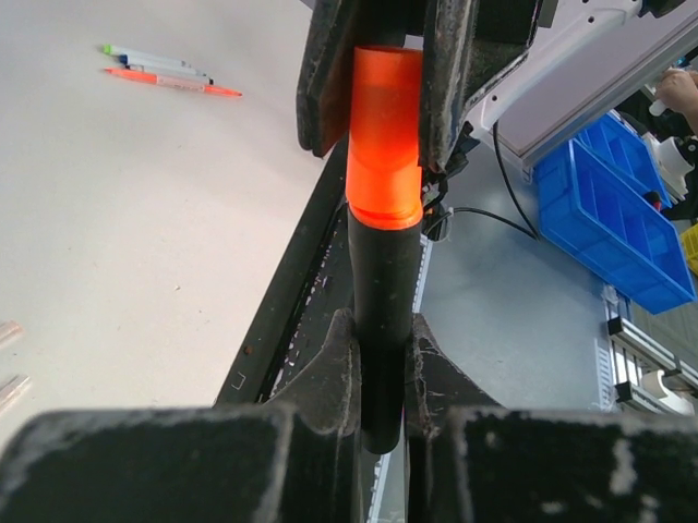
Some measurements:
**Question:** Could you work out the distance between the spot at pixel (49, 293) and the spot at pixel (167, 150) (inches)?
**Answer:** 7.0 inches.

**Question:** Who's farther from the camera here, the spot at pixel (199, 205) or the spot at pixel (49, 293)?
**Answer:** The spot at pixel (199, 205).

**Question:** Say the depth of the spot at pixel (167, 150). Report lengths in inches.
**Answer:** 18.6 inches.

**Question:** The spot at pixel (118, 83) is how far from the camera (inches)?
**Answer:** 18.9 inches.

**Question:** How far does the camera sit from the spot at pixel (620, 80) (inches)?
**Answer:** 28.5 inches.

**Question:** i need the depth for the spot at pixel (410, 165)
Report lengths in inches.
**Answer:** 3.9 inches.

